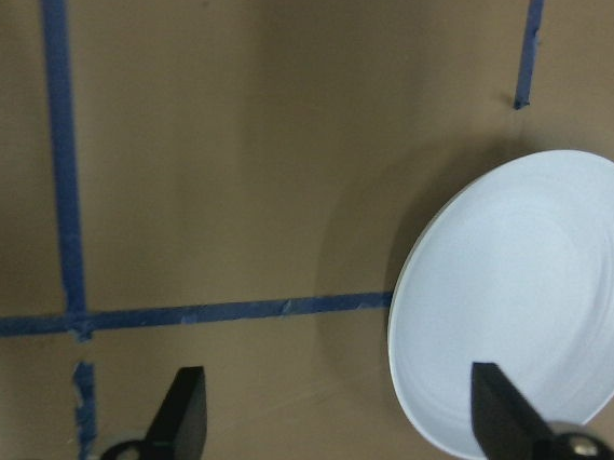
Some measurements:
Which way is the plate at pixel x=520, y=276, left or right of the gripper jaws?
Right.
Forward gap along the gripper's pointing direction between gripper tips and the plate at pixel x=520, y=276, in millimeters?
162 mm.
